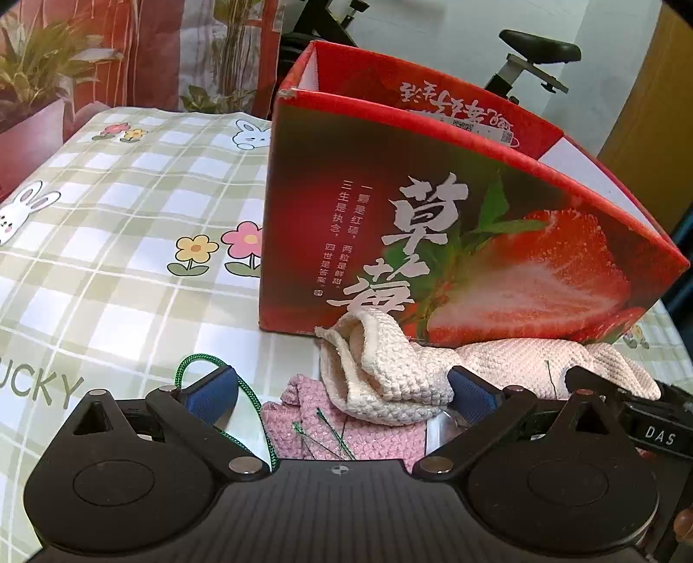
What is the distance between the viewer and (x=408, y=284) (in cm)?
14.8

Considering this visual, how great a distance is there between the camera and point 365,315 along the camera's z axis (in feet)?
0.482

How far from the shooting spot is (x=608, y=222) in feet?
0.383

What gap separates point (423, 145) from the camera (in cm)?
9.7

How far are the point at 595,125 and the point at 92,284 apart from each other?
1071 mm

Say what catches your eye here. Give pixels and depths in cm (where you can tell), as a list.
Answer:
- green checked tablecloth (108, 243): 18.8 cm
- pink knitted cloth (347, 429): 12.7 cm
- green cord (252, 397)
- red strawberry box (455, 243): 12.9 cm
- cream knitted cloth (390, 368): 12.5 cm

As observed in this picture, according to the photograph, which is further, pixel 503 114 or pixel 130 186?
pixel 503 114

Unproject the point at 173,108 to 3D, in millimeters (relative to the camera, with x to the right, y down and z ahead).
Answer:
(-329, -360, 491)

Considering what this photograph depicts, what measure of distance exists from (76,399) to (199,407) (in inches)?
3.54

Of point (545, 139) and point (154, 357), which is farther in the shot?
point (545, 139)

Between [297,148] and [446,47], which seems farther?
[446,47]

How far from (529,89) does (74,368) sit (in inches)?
53.89

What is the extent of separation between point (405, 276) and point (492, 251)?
0.041 m

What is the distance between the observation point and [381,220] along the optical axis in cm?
12.1

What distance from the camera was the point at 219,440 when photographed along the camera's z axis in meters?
0.069

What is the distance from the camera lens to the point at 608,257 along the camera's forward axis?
0.443 feet

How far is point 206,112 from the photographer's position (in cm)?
59.4

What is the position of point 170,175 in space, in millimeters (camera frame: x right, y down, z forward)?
(-158, -109, 253)
